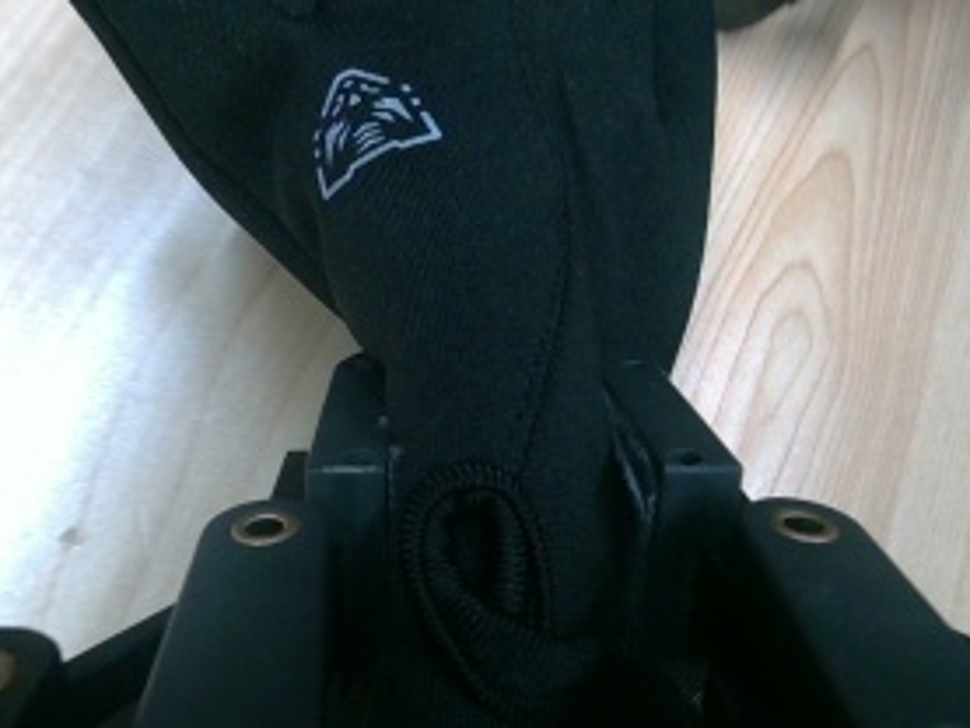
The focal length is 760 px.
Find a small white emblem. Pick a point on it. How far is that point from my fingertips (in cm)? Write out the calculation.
Where the fingertips would meet: pixel (505, 434), depth ~ 11.2 cm
Small white emblem: pixel (376, 131), depth ~ 9.4 cm
Forward = object depth - fingertip depth = 9.4 - 11.2 = -1.8 cm
Right of the fingertips ~ -1.7 cm
Down from the fingertips ~ -3.8 cm
Distance = sqrt(forward**2 + right**2 + down**2) = sqrt((-1.8)**2 + (-1.7)**2 + (-3.8)**2) = 4.5 cm
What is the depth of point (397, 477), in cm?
8.5
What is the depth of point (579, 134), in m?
0.10
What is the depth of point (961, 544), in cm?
17.1
